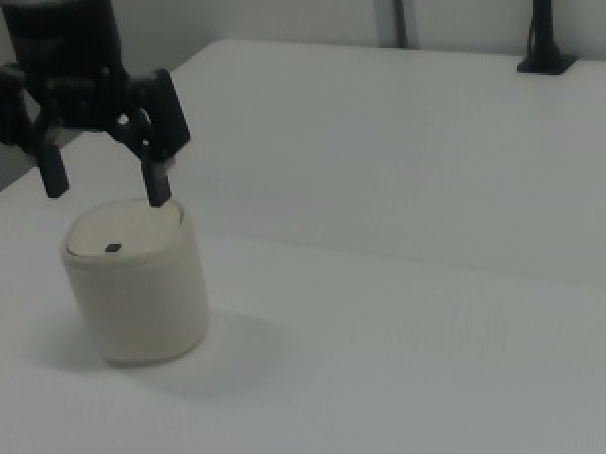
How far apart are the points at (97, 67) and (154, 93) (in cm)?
4.3
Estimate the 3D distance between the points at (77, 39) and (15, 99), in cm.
9.9
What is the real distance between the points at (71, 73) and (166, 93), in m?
0.069
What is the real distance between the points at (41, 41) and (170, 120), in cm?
10.8
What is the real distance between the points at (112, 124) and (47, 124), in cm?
5.7
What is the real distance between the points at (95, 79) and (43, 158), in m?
0.096
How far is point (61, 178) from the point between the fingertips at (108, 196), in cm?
4.4
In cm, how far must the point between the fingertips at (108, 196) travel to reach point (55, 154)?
5.3
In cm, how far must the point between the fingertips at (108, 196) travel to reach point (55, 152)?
5.4
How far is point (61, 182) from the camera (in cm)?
97.2
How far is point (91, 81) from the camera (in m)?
0.888
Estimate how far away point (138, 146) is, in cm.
90.6
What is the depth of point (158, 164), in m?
0.917
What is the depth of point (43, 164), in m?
0.949
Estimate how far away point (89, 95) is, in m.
0.892
